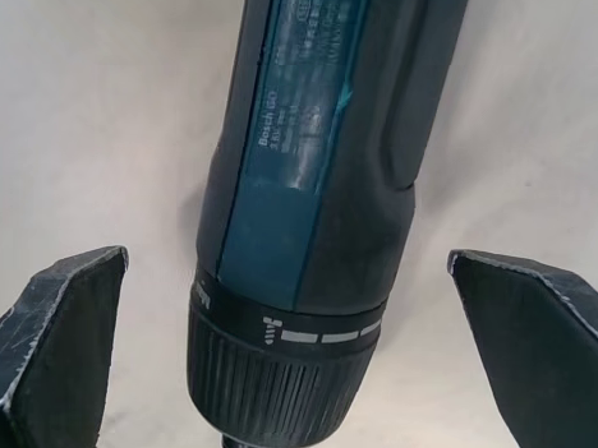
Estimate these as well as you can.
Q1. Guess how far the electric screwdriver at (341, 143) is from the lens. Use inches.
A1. Approx. 3.1 in

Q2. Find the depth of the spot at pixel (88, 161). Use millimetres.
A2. Approx. 122 mm

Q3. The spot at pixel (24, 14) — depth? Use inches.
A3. Approx. 4.4 in

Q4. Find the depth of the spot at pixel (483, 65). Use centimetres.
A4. Approx. 10.4 cm

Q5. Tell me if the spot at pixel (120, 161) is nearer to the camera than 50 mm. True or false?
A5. False

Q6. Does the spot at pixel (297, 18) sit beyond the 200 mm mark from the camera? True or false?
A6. False

